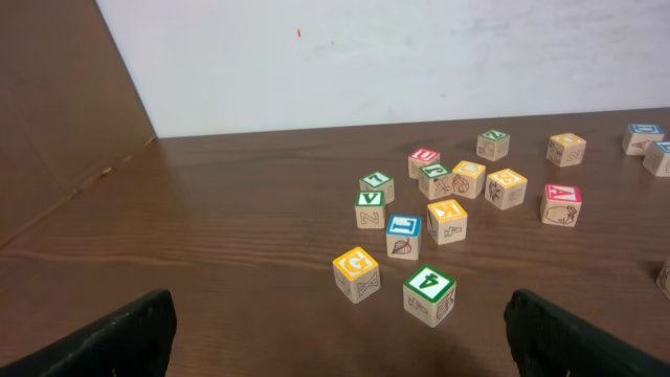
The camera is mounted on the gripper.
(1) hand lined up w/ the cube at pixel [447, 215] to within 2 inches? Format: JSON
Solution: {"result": false}
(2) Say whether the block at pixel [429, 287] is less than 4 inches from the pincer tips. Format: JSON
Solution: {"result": false}
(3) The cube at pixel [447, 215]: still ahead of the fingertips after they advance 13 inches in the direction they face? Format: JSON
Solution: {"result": false}
